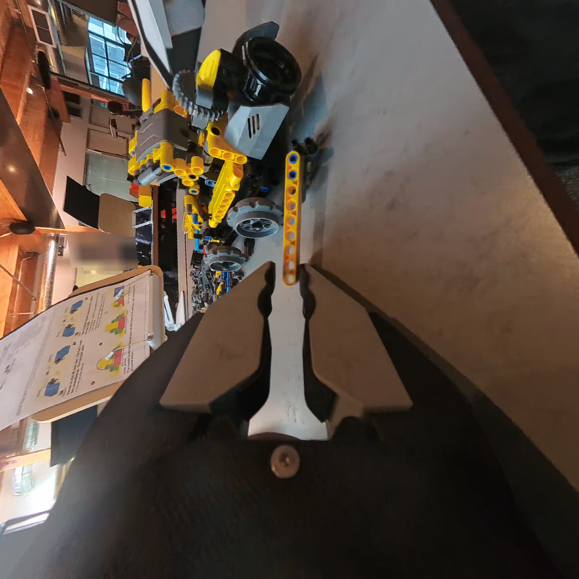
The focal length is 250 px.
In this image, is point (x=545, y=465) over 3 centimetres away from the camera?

Yes.

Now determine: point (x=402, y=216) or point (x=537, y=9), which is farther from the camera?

Point (x=537, y=9).

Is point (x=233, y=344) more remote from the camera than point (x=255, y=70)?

No.

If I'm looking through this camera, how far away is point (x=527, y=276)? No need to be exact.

7 centimetres.

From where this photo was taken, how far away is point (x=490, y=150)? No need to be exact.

7 centimetres.

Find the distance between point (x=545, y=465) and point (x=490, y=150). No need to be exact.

9 centimetres.

